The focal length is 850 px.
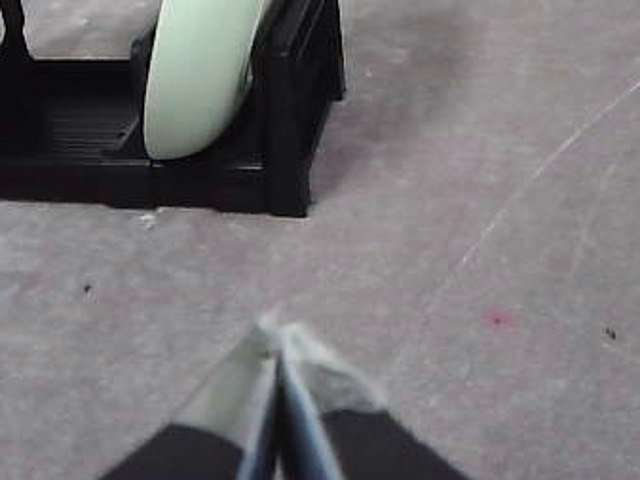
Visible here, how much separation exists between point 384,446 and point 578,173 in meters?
0.307

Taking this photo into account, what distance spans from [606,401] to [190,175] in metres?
0.190

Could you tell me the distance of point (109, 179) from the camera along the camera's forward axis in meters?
0.380

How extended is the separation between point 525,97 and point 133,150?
0.199 metres

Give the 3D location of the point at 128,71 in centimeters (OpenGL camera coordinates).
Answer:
(-10.6, 9.3, -46.2)

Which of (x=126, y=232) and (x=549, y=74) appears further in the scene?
(x=549, y=74)

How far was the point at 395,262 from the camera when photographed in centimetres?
34.0

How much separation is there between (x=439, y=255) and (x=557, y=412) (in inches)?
3.35

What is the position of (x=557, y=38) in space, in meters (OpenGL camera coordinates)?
(0.134, 0.114, -0.485)

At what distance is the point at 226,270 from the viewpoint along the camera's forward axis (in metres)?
0.344

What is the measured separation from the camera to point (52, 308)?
1.093 feet

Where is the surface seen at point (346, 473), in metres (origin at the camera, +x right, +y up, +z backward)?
(0.003, -0.023, -0.088)

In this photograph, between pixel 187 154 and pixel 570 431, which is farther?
pixel 187 154

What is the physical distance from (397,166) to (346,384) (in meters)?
0.294

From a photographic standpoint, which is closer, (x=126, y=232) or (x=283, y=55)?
(x=283, y=55)

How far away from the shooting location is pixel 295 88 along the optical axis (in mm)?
345

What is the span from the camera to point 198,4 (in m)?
0.281

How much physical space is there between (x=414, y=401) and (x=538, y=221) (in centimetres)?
11.0

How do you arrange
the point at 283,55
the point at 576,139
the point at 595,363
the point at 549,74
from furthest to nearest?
1. the point at 549,74
2. the point at 576,139
3. the point at 283,55
4. the point at 595,363

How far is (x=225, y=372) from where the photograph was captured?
11.1 centimetres

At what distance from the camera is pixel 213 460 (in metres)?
0.089

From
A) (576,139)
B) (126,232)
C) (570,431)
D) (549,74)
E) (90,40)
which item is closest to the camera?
(570,431)

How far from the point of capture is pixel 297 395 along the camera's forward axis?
4.16 inches
